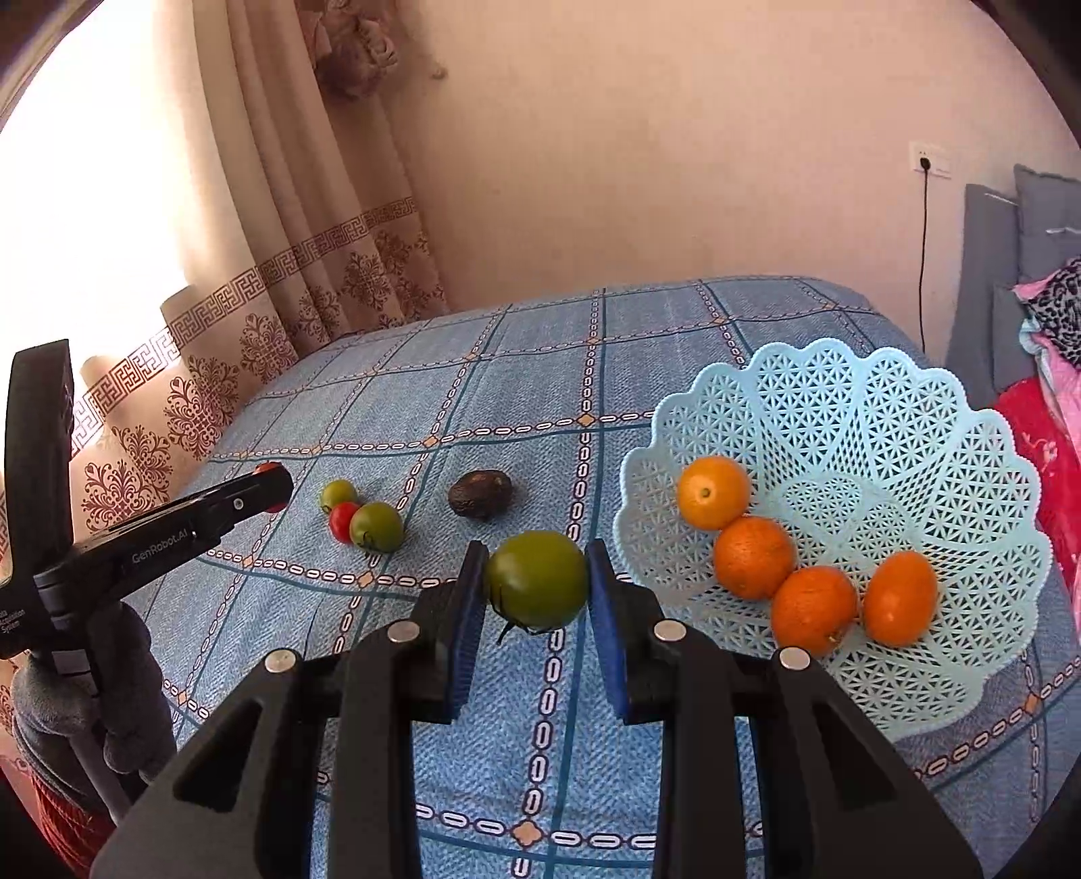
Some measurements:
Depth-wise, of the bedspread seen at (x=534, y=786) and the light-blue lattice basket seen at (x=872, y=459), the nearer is the bedspread.
